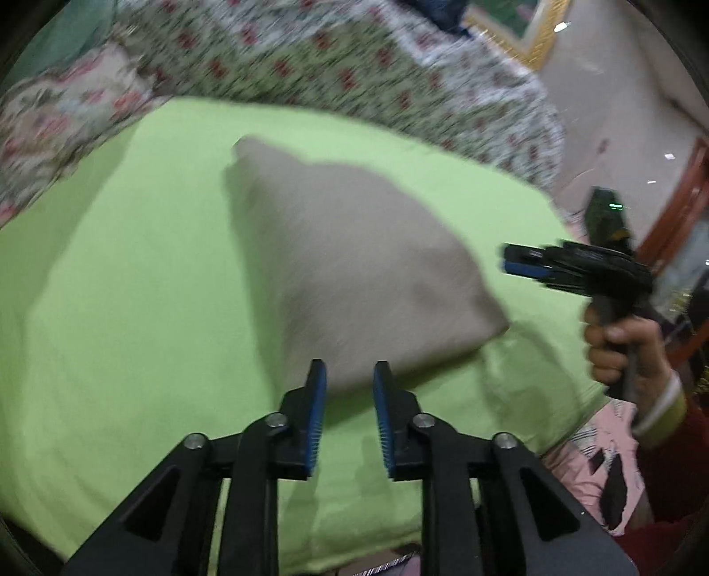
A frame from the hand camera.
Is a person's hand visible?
Yes, at the right.
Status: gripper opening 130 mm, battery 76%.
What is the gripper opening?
The gripper opening is 130 mm.
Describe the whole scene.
A greyish-beige piece of cloth lies on a light green sheet, with floral fabric along the far side and a floral cushion or cloth at the left. Two black gripper jaws with blue inner edges reach in from the bottom. At the right, a person's hand holds another black gripper device, and part of a gold frame shows at the top.
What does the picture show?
A folded greyish-beige cloth lies on a light green sheet, with black gripper jaws in front and a hand holding another black gripper at the right.
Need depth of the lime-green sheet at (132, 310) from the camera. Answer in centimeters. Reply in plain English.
In camera coordinates, the lime-green sheet at (132, 310) has a depth of 16.7 centimetres.
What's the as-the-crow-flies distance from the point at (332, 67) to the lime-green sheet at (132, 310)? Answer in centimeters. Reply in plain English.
The distance separating the point at (332, 67) and the lime-green sheet at (132, 310) is roughly 57.3 centimetres.
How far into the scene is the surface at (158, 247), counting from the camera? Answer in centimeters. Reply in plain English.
The depth of the surface at (158, 247) is 21.3 centimetres.
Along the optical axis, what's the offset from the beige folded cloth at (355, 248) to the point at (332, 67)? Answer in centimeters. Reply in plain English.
The range offset of the point at (332, 67) beyond the beige folded cloth at (355, 248) is 21.4 centimetres.
